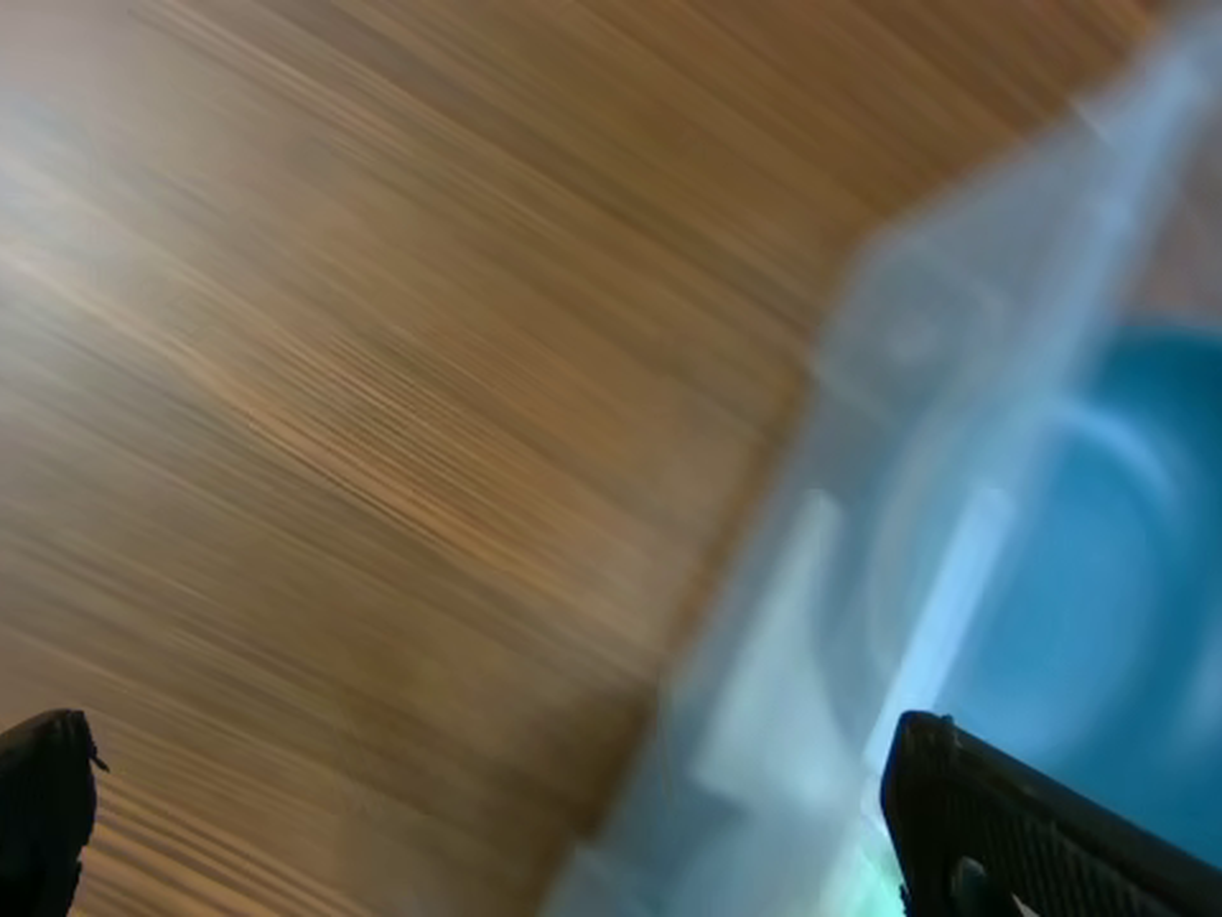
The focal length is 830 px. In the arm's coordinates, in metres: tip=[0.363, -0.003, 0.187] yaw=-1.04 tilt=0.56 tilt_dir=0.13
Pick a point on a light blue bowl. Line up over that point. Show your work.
Light blue bowl: pixel (1131, 678)
Where the gripper would land: (359, 585)
Gap right in the picture ≈ 0.304 m
Gap up in the picture ≈ -0.038 m
Picture right, in the arm's axes = (cos(yaw), sin(yaw)) = (cos(-1.04), sin(-1.04)) = (0.506, -0.862)
Picture up, in the arm's axes = (-sin(yaw), cos(yaw)) = (0.862, 0.506)
Move = gap right × picture right + gap up × picture up = 0.304 × (0.506, -0.862) + (-0.038) × (0.862, 0.506) = (0.121, -0.281) m
New position = tip + move = (0.363, -0.003) + (0.121, -0.281) = (0.484, -0.284) m
Distance to move = √(0.121² + (-0.281)²) = 0.306 m
Lined up to begin with (within 0.02 m)? 0.306 ≥ 0.02, so no
